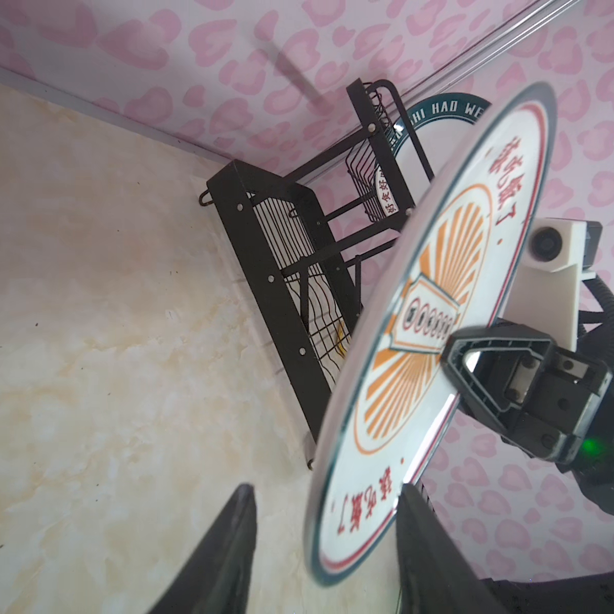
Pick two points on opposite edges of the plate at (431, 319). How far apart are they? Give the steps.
Real size ≈ 15.6 cm
Edge pixels: (311, 573), (536, 83)
Size in the image = √((536 − 311)² + (573 − 83)²) = 539 px
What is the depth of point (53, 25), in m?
0.30
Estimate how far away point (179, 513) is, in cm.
28.6
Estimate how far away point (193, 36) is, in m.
0.38
